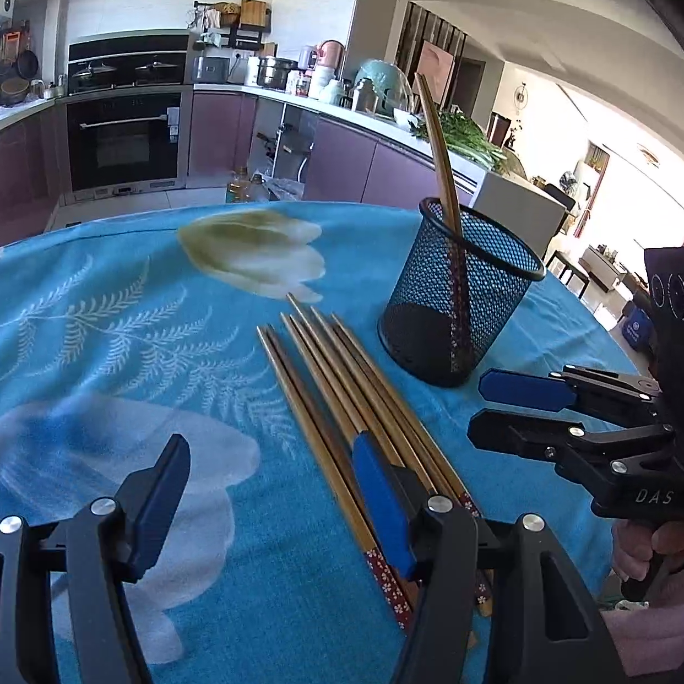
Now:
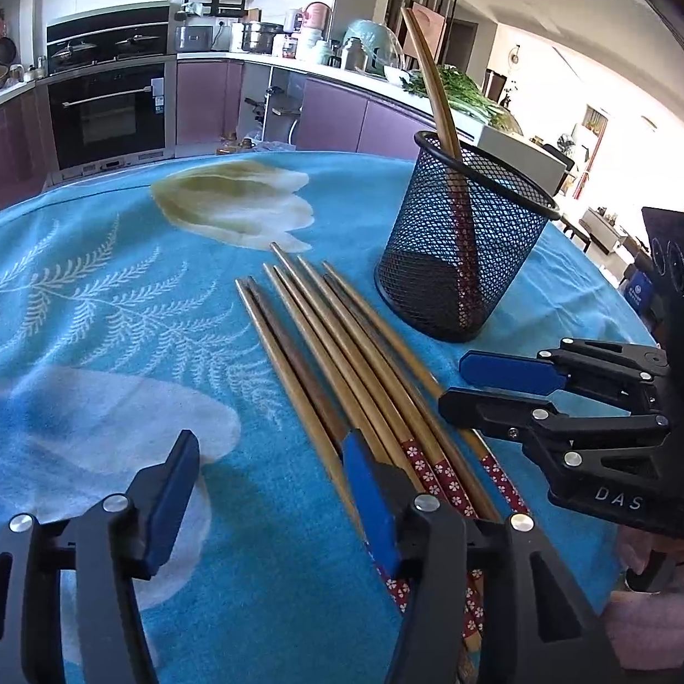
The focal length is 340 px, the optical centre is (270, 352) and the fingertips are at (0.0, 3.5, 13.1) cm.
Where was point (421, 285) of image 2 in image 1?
[419, 335]
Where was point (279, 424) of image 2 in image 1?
[293, 454]
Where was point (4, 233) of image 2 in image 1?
[38, 260]
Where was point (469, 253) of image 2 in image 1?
[463, 307]
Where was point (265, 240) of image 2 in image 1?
[282, 290]
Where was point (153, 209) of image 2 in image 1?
[180, 252]
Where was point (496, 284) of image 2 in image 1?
[482, 337]
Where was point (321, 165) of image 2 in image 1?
[333, 217]
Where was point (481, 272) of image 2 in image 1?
[469, 327]
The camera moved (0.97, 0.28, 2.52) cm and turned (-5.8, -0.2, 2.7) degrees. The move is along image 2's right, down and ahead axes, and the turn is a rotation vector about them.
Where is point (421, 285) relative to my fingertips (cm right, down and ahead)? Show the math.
Same point in image 1: (419, 335)
Lens distortion: too large to triangulate
Depth ≈ 16.5 cm
Right of the camera ≈ 8.0 cm
Down from the camera ≈ -3.5 cm
From the fingertips = (right, down, depth) - fingertips = (8.0, -3.5, 16.5) - (0.0, 3.5, 13.1) = (8.0, -7.0, 3.4) cm
If I closed now, would that point be between the fingertips? no
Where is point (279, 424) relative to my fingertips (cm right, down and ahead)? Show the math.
Same point in image 1: (293, 454)
Lens distortion: too large to triangulate
Depth ≈ 13.4 cm
Right of the camera = (x - centre x) · depth / focal length = (279 - 270) · 13.4 / 340 = 0.4 cm
Down from the camera = (y - centre y) · depth / focal length = (424 - 352) · 13.4 / 340 = 2.8 cm
From the fingertips = (right, down, depth) - fingertips = (0.4, 2.8, 13.4) - (0.0, 3.5, 13.1) = (0.4, -0.7, 0.3) cm
If I closed now, would that point be between the fingertips? yes
